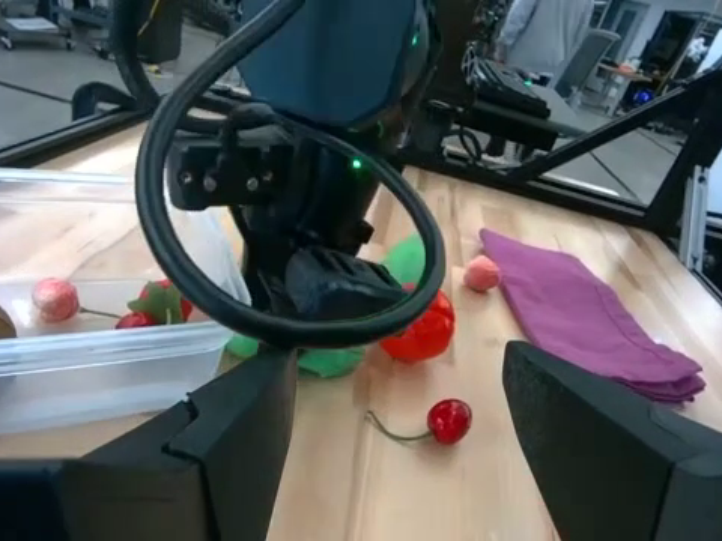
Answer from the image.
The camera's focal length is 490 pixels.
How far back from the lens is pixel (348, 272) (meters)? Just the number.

0.178

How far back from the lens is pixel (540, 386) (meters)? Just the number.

0.088

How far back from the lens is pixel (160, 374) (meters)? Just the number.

0.227

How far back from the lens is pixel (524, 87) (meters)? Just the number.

0.814

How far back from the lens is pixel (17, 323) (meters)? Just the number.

0.270

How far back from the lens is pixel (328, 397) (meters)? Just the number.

0.270

